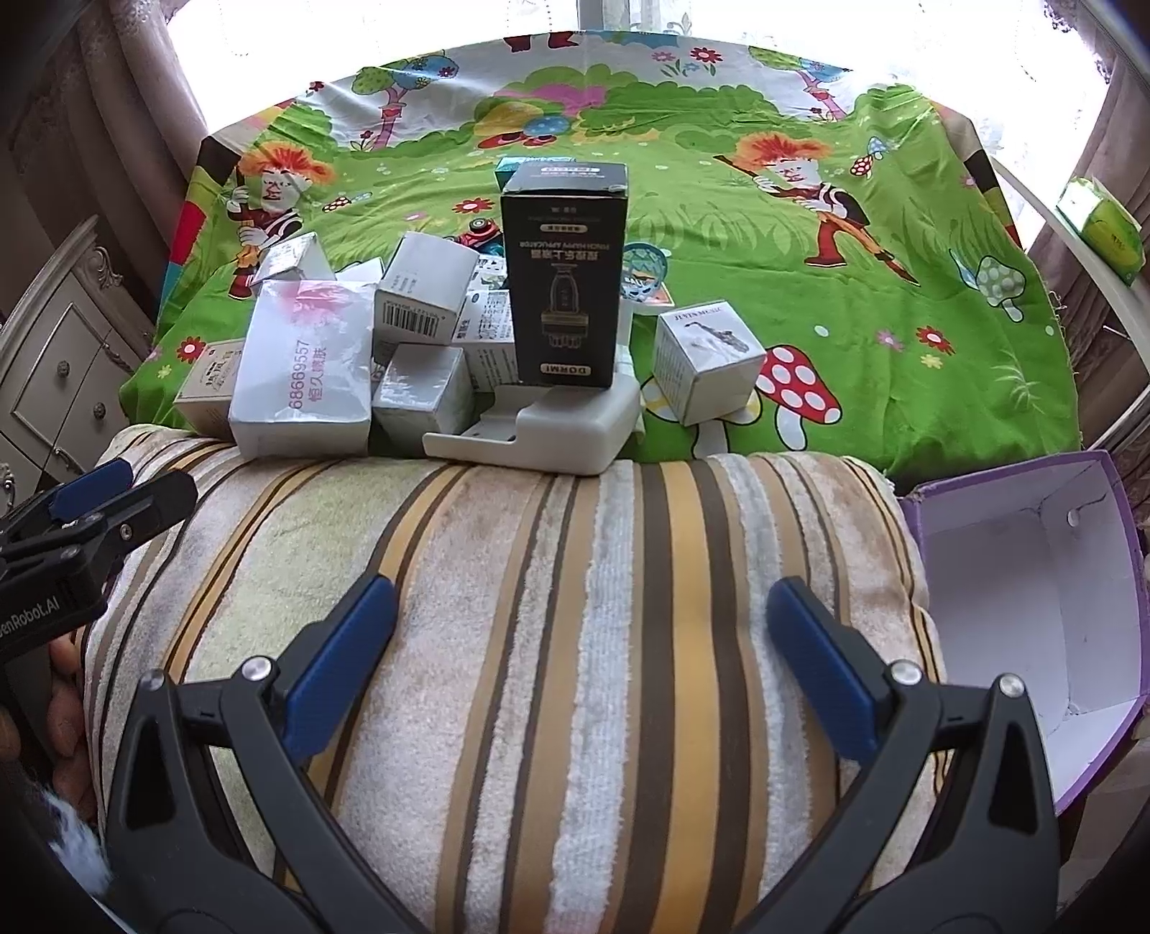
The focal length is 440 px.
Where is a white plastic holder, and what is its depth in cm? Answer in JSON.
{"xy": [540, 430], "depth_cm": 15.8}
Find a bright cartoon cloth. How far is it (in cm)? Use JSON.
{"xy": [898, 345], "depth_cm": 24.0}
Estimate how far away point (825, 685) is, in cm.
6.9
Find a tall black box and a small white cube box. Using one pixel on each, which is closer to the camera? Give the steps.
Tall black box: pixel (565, 273), depth: about 13.8 cm
Small white cube box: pixel (709, 358), depth: about 18.7 cm
Compare the depths: 13.8 < 18.7
Closer: tall black box
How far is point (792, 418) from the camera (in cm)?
21.8
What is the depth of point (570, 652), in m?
0.089
